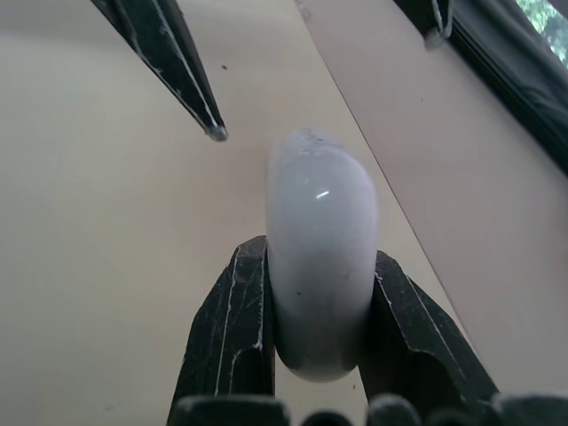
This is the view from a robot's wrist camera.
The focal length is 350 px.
**What is the Euclidean distance between the surface at 342,211 and the surface at 500,141? [inches]**
13.1 inches.

**Report the depth value at the surface at 500,141. [inches]**
12.8 inches.

**From where this photo was taken, how far away is the surface at 131,30? [inches]**
3.0 inches.

**Tell me the distance from the camera to the surface at 172,47. [inches]**
3.0 inches.

**What is the distance between the surface at 172,47 and the surface at 222,278, measured point to point? [inches]**
2.1 inches.

**I want to know how far the surface at 318,150 is from the camera. [inches]**
2.8 inches.

